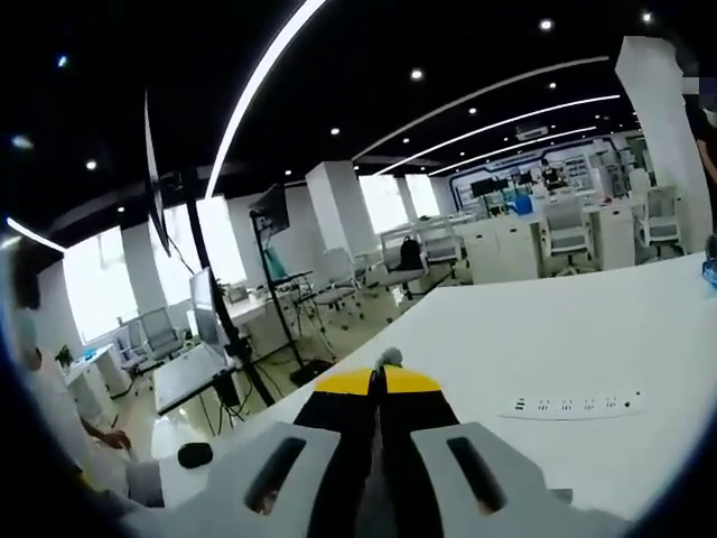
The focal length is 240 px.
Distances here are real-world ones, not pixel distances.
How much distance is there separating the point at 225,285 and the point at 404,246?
234.7 cm

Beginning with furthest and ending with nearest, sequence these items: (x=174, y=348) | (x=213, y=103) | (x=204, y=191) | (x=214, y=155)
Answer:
(x=204, y=191)
(x=214, y=155)
(x=174, y=348)
(x=213, y=103)

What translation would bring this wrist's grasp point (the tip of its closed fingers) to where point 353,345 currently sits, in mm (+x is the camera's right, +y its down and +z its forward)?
(-182, 809, 2218)

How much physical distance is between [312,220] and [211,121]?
3216mm

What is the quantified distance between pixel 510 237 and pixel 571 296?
6.183 feet

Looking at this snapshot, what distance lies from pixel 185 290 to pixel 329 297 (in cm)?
286.2

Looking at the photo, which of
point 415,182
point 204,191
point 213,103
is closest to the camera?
point 213,103

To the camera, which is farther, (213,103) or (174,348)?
(174,348)

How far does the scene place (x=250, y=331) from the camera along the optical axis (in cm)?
258.8

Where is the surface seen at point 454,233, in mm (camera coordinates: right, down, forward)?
(959, -324, 2576)

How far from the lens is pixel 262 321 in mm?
2633

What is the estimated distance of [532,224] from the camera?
198.8 cm

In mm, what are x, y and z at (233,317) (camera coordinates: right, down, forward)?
(-1120, 457, 1683)

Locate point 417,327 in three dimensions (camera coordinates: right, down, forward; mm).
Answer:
(148, 206, 714)

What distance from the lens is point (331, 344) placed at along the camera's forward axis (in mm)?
2522

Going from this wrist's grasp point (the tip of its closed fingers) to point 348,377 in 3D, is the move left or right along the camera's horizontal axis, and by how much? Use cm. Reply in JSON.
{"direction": "left", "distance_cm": 2.1}

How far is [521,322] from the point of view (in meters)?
0.516

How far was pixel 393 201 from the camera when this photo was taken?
18.208 feet

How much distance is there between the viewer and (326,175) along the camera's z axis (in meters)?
4.203

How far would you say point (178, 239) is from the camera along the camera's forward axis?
3.322 m

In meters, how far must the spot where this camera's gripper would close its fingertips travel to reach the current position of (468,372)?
0.390

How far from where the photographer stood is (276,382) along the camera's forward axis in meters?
1.951

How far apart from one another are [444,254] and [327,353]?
5.589 feet

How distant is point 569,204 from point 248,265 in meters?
5.105

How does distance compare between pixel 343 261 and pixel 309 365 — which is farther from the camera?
pixel 343 261

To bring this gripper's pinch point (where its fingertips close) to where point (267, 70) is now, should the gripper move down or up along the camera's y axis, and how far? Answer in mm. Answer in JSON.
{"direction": "up", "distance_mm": 1617}

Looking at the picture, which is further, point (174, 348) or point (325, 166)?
point (325, 166)
